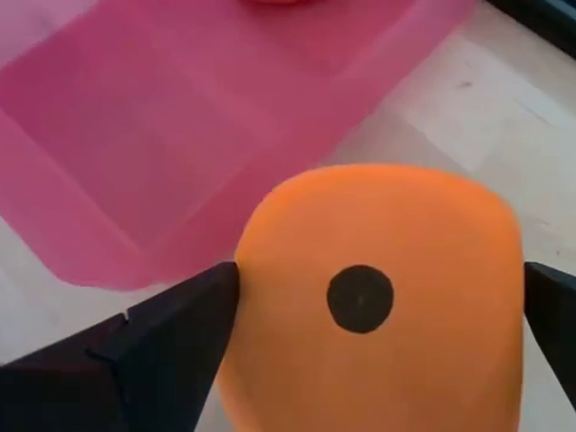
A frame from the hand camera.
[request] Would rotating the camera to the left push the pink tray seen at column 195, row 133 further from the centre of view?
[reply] no
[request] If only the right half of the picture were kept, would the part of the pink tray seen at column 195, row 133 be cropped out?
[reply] yes
